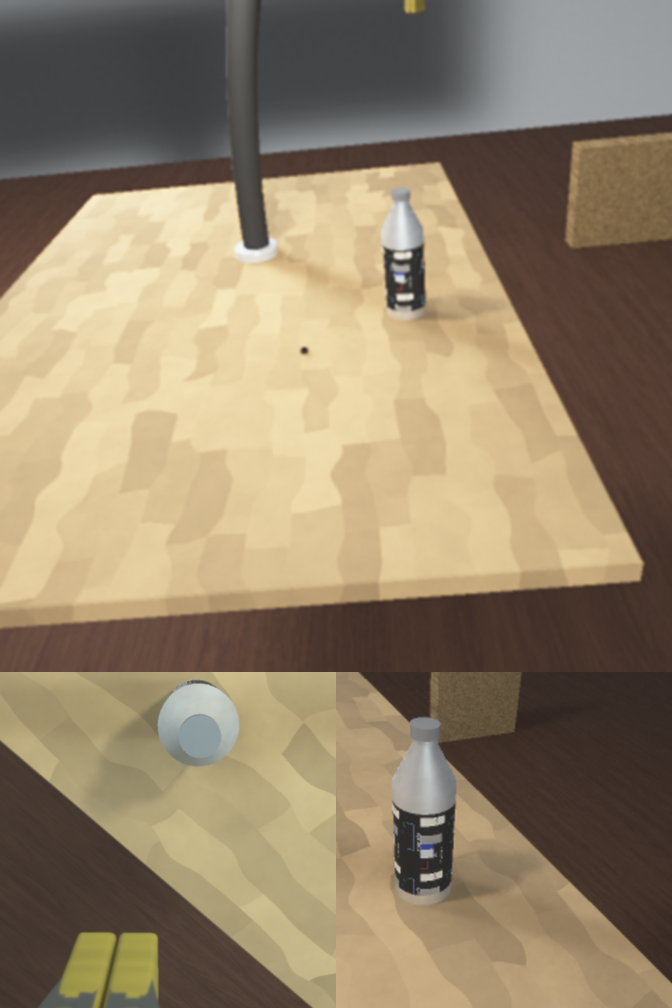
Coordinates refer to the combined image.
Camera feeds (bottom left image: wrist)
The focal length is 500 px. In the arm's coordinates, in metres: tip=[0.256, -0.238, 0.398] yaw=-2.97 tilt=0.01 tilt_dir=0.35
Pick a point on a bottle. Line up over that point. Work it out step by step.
Bottle: at (198, 727)
Spot straight below the gripper: (169, 752)
Offset right in the picture ≈ 0.022 m
Offset up in the picture ≈ 0.028 m
Picture right, in the arm's axes = (cos(yaw), sin(yaw)) = (cos(-2.97), sin(-2.97)) = (-0.985, -0.171)
Picture up, in the arm's axes = (-sin(yaw), cos(yaw)) = (0.171, -0.985)
Move = offset right × picture right + offset up × picture up = 0.022 × (-0.985, -0.171) + 0.028 × (0.171, -0.985) = (-0.017, -0.031) m
Target = tip + move = (0.256, -0.238) + (-0.017, -0.031) = (0.239, -0.269) m
Length of the move = √((-0.017)² + (-0.031)²) = 0.035 m
Lined up before moving (within 0.02 m)? 0.035 ≥ 0.02, so no
